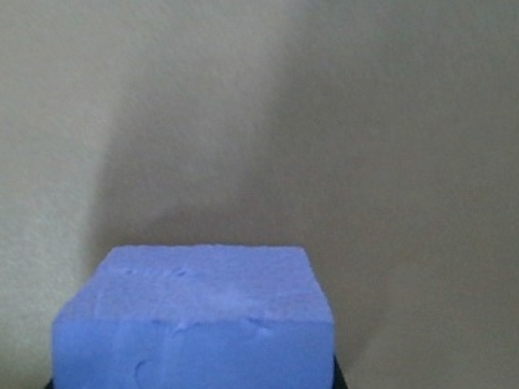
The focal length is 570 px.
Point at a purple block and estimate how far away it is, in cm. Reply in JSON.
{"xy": [195, 351], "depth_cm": 11.9}
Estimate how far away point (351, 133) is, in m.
0.173
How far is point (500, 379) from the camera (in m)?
0.181
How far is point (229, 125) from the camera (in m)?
0.174
